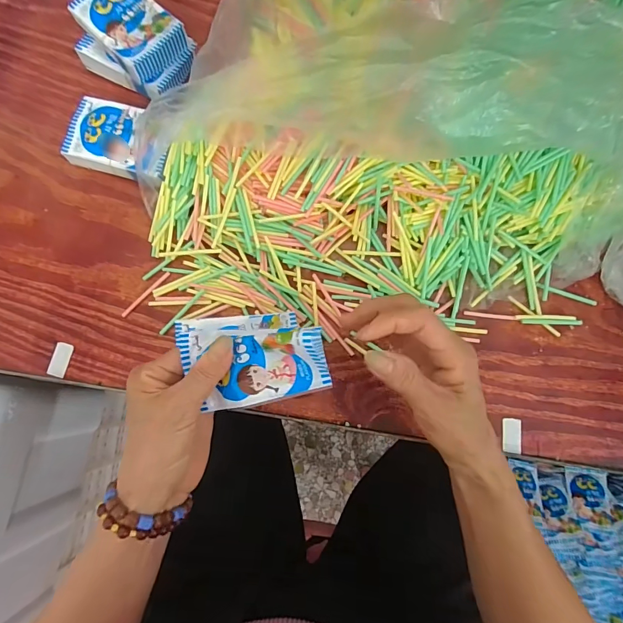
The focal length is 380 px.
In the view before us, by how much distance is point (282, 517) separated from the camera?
0.49 meters

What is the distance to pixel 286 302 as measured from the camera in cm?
37.8

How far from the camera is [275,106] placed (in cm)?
35.4

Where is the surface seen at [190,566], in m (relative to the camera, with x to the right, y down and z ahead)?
(-0.141, 0.296, 0.446)

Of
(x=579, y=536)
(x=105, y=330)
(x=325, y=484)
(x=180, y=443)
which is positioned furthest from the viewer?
(x=325, y=484)

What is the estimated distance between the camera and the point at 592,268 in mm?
364

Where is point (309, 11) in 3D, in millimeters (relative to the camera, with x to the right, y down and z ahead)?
(-2, -264, 338)

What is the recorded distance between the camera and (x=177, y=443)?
250 millimetres

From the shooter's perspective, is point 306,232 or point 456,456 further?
point 306,232

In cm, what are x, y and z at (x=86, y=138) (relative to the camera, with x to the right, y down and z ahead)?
(-23.0, -17.7, 39.2)

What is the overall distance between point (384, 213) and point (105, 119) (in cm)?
30.2

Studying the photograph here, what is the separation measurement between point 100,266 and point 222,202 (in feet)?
0.47

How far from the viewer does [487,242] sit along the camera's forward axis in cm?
37.0

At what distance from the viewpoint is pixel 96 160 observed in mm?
393

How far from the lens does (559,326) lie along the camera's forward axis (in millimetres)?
380

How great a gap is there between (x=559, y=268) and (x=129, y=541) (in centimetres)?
42.9

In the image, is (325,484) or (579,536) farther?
(325,484)

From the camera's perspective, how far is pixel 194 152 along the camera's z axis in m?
0.38

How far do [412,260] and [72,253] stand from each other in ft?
1.15

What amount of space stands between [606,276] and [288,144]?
0.32 m

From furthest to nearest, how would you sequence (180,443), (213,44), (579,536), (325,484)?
(325,484), (579,536), (213,44), (180,443)

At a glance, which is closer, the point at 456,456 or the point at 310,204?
the point at 456,456

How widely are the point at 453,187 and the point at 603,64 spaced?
0.13 meters
